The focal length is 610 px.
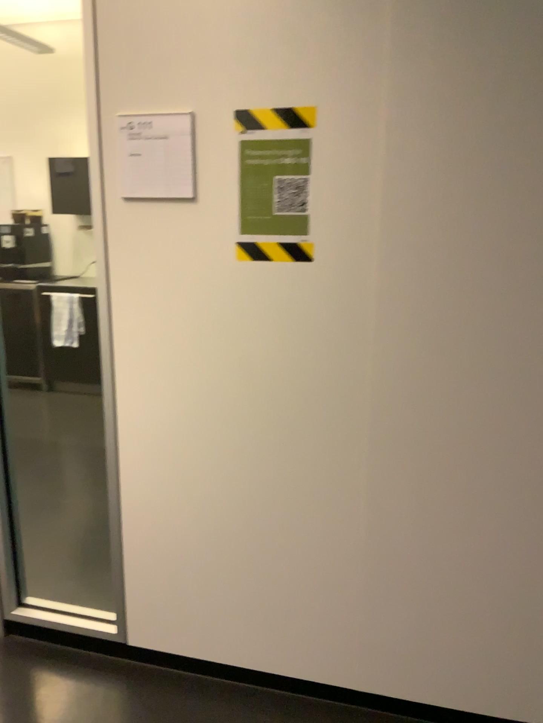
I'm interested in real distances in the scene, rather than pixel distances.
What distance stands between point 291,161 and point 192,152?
0.26 metres

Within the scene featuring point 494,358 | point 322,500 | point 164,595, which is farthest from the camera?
point 164,595

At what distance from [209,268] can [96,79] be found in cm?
58

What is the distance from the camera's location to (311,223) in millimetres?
1532

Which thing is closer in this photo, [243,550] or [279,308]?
[279,308]

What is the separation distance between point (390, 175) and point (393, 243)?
16 cm

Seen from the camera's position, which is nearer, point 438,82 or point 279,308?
point 438,82

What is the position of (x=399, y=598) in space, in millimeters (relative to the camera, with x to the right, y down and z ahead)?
(359, 687, 1694)

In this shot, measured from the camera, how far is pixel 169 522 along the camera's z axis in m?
1.84

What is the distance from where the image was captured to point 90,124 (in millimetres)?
1630

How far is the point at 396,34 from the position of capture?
138 centimetres

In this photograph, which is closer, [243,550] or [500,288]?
[500,288]

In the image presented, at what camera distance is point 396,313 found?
60.0 inches

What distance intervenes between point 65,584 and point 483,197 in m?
2.05

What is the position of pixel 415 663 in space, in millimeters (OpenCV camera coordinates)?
(415, 887, 1728)

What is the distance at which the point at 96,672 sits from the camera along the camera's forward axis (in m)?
1.95

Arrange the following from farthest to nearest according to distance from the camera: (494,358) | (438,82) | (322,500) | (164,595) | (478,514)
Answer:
1. (164,595)
2. (322,500)
3. (478,514)
4. (494,358)
5. (438,82)

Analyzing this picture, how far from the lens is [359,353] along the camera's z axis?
1572mm

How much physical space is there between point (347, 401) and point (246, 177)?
0.64 metres

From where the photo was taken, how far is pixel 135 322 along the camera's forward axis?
5.65 feet

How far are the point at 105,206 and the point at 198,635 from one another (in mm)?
1345

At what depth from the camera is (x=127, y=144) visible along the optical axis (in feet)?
5.30

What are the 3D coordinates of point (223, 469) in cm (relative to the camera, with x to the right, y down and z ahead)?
(-14, 34, 176)
